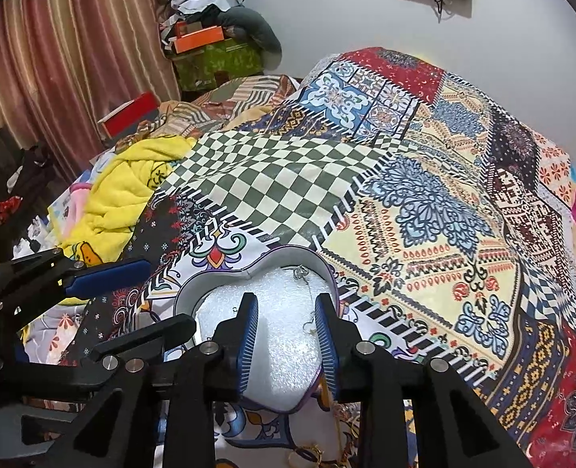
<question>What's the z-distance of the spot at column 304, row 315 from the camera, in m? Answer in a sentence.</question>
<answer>The depth of the spot at column 304, row 315 is 0.144 m.</answer>
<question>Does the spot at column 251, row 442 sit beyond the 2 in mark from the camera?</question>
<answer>yes</answer>
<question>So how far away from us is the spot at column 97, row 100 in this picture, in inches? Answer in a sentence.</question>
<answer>Measured from the camera, the spot at column 97, row 100 is 42.2 in away.</answer>
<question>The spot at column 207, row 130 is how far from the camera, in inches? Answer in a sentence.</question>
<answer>From the viewpoint of this photo, the spot at column 207, row 130 is 26.5 in away.</answer>
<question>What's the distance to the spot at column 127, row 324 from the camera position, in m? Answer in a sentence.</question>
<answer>The range from the camera to the spot at column 127, row 324 is 0.164 m.</answer>
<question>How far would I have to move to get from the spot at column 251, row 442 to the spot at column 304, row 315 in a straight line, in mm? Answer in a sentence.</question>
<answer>The segment joining the spot at column 251, row 442 and the spot at column 304, row 315 has a length of 91 mm.</answer>
